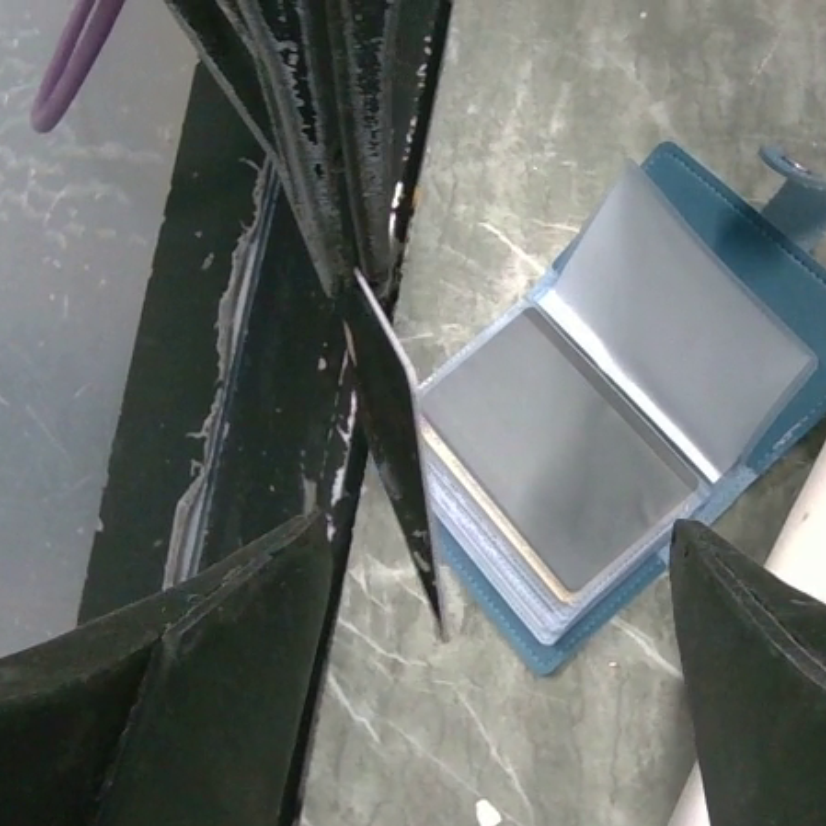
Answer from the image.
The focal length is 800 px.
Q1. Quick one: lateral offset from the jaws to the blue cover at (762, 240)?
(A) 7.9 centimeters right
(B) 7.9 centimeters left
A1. A

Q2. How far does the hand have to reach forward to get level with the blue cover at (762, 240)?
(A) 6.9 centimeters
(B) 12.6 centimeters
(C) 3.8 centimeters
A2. B

